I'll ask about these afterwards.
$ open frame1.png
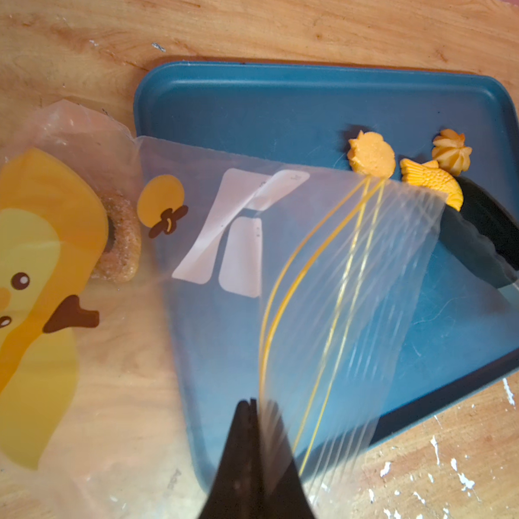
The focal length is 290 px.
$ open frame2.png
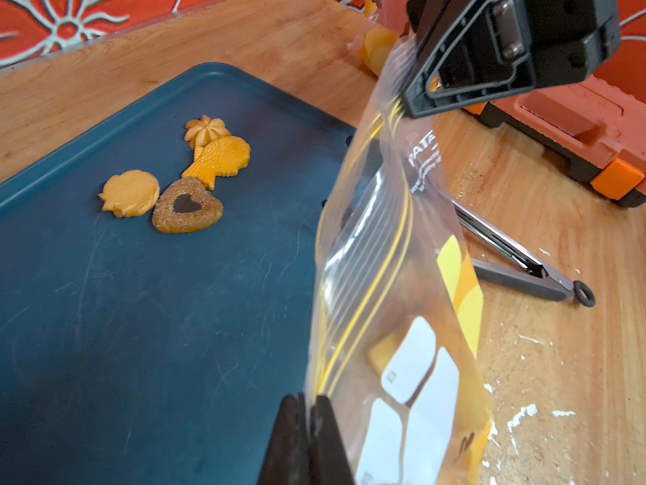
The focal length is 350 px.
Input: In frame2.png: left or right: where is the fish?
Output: Left.
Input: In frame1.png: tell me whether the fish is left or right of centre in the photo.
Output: Right.
